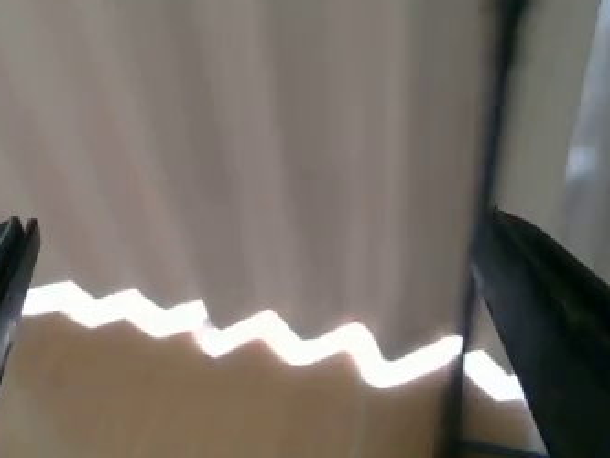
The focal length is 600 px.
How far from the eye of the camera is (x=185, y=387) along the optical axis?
4.190 feet

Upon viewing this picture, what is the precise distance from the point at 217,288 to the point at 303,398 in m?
0.30

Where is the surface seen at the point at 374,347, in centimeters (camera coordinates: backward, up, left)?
(-124.9, -24.3, -13.6)

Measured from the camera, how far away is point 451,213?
0.95 m

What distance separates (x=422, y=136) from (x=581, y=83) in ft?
0.63

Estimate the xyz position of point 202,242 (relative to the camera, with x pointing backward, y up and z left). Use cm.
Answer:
(-108.1, -2.5, 19.3)

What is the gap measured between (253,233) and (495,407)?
1.938 feet

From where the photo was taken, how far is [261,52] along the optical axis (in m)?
0.78

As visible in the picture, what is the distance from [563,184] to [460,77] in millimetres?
236

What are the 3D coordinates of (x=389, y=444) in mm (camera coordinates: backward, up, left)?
(-1155, -412, -155)

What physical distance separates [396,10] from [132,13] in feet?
1.07

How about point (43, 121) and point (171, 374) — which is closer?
point (43, 121)

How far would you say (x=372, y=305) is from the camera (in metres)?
1.14

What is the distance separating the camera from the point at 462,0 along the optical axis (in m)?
0.72

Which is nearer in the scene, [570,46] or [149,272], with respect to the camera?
[570,46]

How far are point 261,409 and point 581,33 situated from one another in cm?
86.4

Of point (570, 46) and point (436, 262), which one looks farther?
point (436, 262)

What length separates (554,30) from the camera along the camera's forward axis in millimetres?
748

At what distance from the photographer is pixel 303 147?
0.89 metres

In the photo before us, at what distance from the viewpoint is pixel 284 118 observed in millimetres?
858

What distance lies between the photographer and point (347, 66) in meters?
0.79
